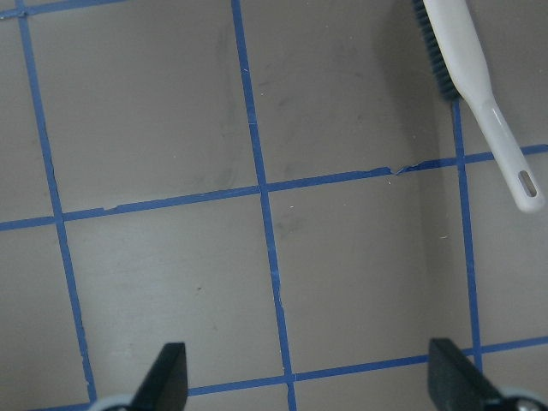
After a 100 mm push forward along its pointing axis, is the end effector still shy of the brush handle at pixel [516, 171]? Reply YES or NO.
YES.
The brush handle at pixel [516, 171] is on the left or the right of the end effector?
Right.
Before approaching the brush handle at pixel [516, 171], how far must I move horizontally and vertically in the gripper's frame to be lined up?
229 mm right, then 70 mm up.
